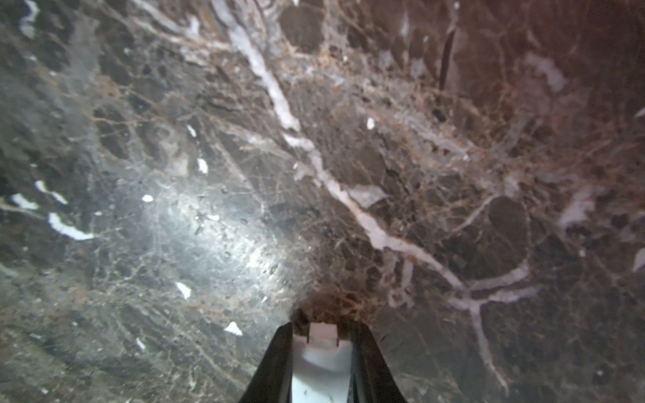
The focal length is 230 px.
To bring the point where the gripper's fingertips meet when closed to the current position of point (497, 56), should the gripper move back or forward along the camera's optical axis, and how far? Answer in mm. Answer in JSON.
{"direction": "back", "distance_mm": 20}

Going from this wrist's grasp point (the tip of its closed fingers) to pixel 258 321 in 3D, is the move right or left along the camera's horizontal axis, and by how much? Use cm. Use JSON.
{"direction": "left", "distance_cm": 2.7}

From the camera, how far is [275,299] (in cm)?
10.0

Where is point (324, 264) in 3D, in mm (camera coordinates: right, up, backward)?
(2, -22, -95)

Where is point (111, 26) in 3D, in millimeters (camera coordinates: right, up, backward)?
(-76, 62, -82)

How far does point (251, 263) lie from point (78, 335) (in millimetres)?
103

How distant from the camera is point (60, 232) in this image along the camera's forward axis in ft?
0.338

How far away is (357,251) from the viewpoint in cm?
9.2

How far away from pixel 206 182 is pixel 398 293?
0.090 m

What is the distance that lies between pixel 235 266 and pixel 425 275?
0.080 m

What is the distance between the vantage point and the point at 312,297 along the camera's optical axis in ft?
0.323

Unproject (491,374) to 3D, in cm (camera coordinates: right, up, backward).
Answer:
(7.5, -6.8, -9.9)

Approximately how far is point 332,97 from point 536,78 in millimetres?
67

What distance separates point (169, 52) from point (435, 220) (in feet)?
0.377

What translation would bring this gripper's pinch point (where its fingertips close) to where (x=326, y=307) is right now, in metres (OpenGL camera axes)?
(0.004, 0.010, -0.005)

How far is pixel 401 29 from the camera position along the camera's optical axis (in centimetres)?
7.5

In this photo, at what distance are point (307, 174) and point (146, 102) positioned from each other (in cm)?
6.8

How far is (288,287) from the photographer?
99 mm

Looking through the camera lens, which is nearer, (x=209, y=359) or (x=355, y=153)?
(x=355, y=153)

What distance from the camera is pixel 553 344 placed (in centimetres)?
9.3

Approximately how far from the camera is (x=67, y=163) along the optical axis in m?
0.096

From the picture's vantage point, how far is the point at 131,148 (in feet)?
0.301

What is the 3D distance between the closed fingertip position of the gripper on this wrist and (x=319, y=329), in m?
0.003

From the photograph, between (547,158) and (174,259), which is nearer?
(547,158)
